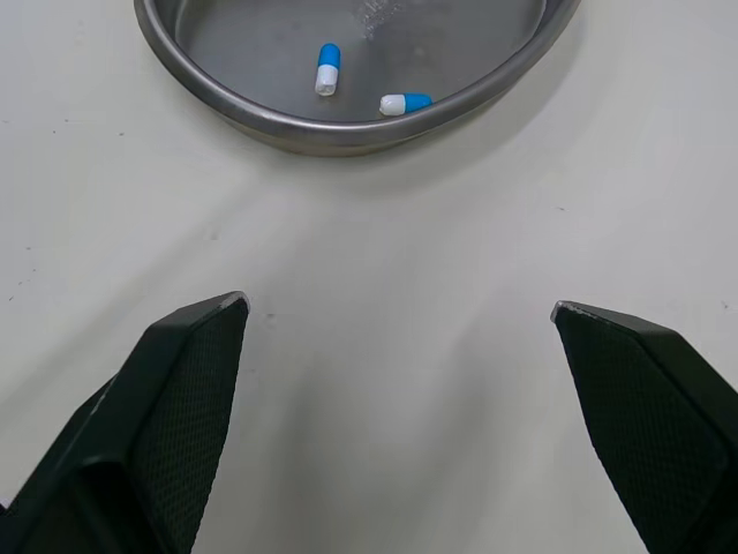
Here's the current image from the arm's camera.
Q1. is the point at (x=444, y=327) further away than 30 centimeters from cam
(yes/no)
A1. No.

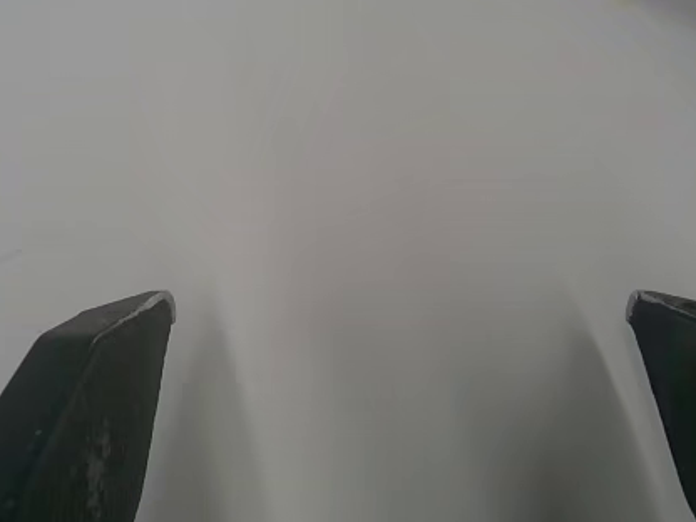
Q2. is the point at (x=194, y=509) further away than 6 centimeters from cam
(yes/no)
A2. Yes.

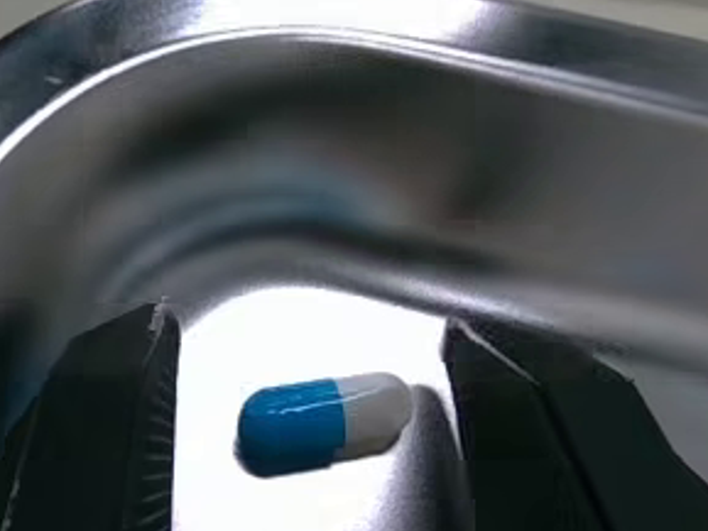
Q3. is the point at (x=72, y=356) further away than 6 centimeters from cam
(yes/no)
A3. Yes.

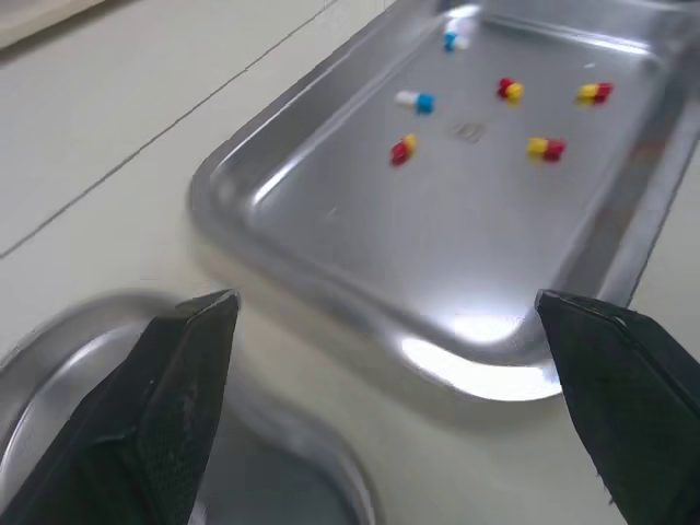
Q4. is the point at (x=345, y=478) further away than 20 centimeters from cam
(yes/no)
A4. No.

